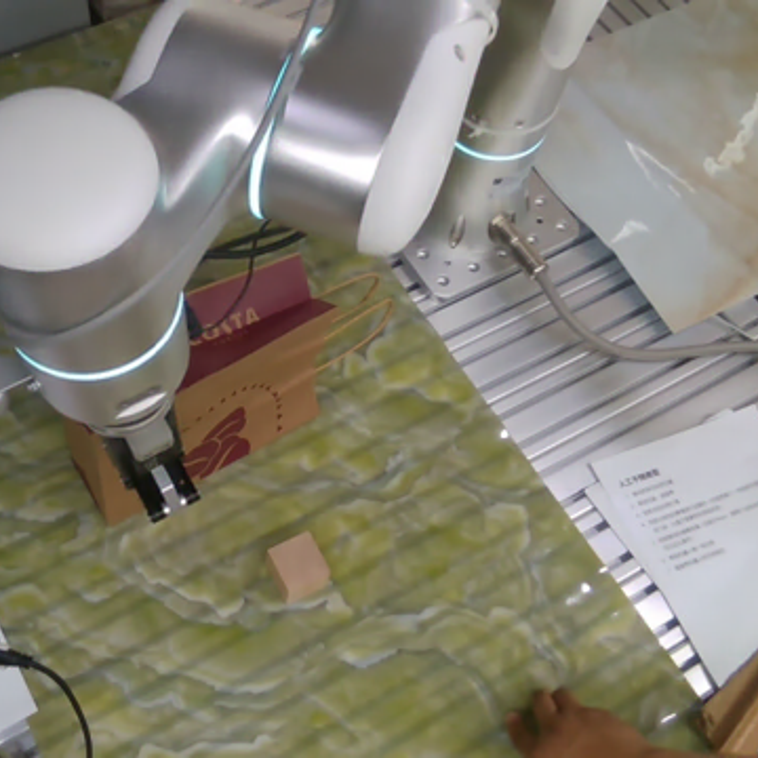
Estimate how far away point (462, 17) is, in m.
0.47
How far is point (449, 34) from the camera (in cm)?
46.9
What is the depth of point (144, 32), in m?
0.47
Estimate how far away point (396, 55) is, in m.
0.46
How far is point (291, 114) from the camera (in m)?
0.47
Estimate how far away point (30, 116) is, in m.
0.39
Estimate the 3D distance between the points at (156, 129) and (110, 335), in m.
0.11
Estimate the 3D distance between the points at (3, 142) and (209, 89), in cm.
11.1
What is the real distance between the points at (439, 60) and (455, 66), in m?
0.01
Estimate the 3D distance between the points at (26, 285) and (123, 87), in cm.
9.6
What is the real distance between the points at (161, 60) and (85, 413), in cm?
20.8
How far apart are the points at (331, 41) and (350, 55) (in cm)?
1.4
